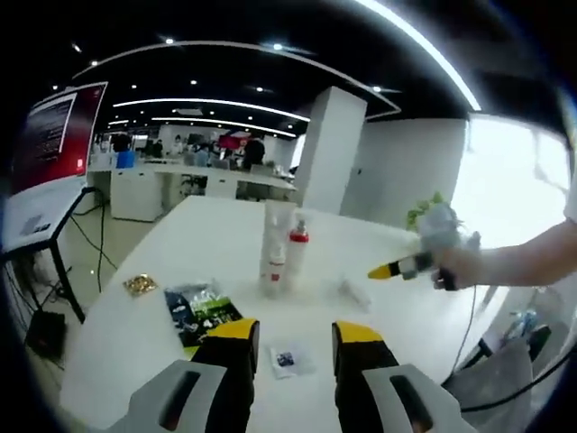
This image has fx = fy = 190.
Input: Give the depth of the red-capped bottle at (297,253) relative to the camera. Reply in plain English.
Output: The depth of the red-capped bottle at (297,253) is 37.7 cm.
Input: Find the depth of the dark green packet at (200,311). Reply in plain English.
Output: In this image, the depth of the dark green packet at (200,311) is roughly 27.8 cm.
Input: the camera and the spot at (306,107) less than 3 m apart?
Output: Nope.
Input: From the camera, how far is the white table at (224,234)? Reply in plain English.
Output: The white table at (224,234) is at a depth of 60.2 cm.
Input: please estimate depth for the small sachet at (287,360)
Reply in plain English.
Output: Measured from the camera, the small sachet at (287,360) is 23.6 cm away.
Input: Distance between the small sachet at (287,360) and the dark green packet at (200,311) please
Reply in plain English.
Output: The Euclidean distance from the small sachet at (287,360) to the dark green packet at (200,311) measures 16.4 cm.
